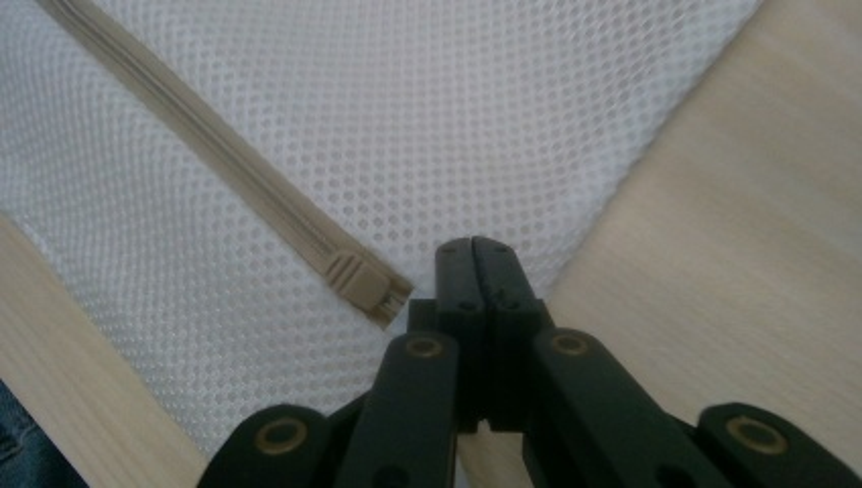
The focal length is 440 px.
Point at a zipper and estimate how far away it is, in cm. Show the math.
Pixel: (360, 277)
Edge pixels: (210, 166), (239, 134)
Span in the image = √((239 - 210)² + (166 - 134)²) = 43 px
Actual span ≈ 1.3 cm
Distance from the camera = focal length · actual span / span in the image = 440 · 1.3 / 43 = 13.3 cm
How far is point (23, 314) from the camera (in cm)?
15.4
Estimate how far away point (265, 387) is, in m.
0.116
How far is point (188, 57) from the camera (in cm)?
14.6
